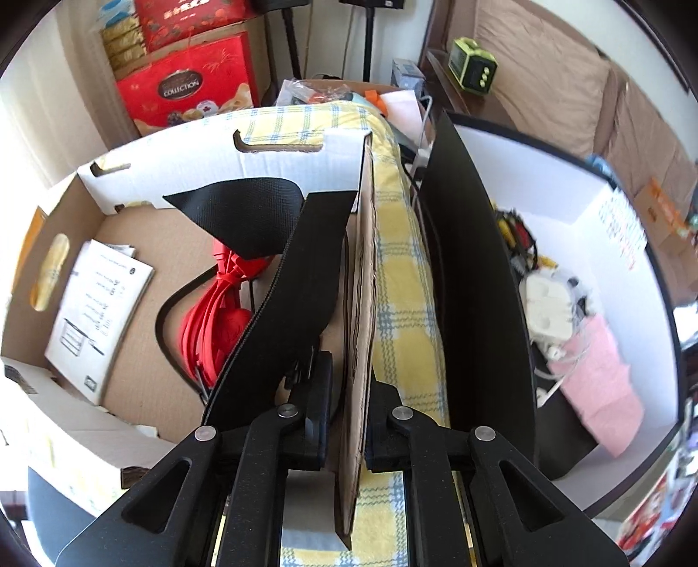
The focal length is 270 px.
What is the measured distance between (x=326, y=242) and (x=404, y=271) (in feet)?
0.22

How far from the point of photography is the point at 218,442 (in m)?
0.06

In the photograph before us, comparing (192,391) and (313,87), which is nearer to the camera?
(192,391)

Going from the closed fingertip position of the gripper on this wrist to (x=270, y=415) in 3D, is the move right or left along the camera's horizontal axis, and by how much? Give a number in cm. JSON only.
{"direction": "left", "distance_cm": 2.4}

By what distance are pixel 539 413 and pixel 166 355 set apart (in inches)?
10.87

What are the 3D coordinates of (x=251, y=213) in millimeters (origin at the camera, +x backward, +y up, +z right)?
(-107, 33, -39)

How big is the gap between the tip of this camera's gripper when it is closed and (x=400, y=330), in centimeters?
3.8

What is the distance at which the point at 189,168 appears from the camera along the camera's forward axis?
0.15 meters

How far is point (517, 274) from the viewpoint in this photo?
8.81 inches

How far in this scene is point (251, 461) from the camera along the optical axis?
2.21 inches

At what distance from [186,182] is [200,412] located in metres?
0.15

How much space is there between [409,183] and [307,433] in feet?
0.79

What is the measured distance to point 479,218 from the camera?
0.15 metres

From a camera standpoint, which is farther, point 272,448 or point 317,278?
point 317,278

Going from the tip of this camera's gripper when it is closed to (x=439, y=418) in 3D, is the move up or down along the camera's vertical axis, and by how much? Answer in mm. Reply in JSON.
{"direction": "down", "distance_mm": 31}

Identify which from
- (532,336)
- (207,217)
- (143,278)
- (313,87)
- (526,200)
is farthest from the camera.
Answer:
(313,87)

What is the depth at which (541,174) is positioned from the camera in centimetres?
23.9

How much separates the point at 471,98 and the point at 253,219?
18.54 inches

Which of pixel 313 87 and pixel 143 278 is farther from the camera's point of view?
pixel 313 87

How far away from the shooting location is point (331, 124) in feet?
0.76

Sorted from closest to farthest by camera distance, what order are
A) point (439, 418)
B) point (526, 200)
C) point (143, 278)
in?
1. point (439, 418)
2. point (143, 278)
3. point (526, 200)

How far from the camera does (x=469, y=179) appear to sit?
164 millimetres

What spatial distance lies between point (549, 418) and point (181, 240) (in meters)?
0.33

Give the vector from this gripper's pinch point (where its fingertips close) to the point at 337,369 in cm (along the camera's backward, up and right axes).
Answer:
(-0.4, -0.4, -0.4)

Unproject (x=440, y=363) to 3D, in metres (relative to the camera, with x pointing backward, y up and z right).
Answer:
(-0.144, -0.042, 0.056)

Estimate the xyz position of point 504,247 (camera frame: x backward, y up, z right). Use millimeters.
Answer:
(-126, 23, 88)

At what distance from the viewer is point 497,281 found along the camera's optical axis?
132 mm
